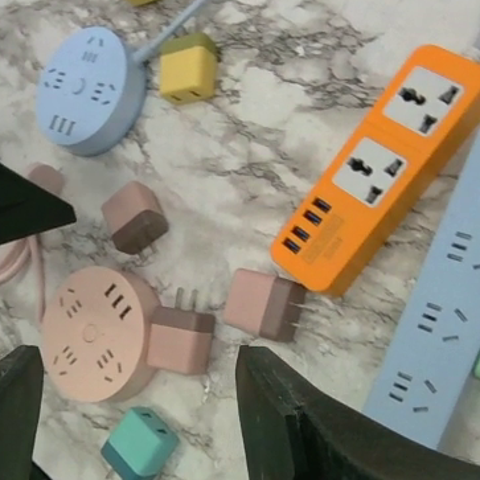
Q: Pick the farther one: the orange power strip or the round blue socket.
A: The round blue socket.
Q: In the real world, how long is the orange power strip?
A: 15.8 cm.
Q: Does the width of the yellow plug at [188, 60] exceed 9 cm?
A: Nope.
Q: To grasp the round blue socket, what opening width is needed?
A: 10.6 cm.
